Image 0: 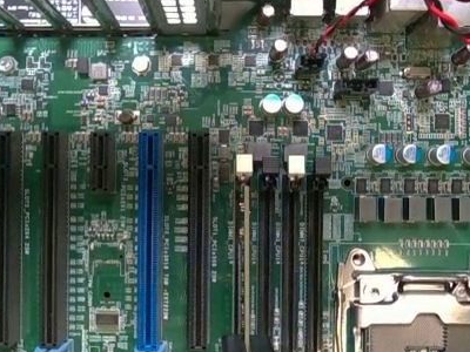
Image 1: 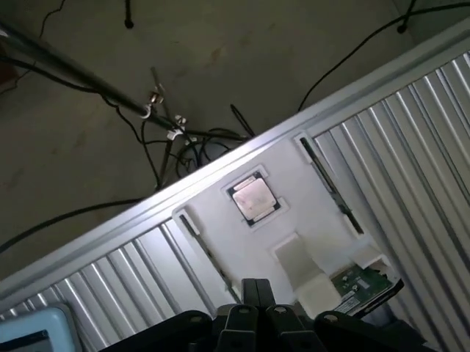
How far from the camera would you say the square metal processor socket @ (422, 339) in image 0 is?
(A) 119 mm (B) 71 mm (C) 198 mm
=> (C) 198 mm
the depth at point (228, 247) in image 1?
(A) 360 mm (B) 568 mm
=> (A) 360 mm
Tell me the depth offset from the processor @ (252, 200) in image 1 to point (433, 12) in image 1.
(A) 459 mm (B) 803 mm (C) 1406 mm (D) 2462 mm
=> (B) 803 mm
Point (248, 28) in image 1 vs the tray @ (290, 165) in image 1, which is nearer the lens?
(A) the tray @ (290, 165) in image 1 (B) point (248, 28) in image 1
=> (A) the tray @ (290, 165) in image 1
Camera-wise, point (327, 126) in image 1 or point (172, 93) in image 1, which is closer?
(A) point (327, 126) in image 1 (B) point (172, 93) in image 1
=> (A) point (327, 126) in image 1
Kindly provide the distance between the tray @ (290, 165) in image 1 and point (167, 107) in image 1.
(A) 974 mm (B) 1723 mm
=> (A) 974 mm
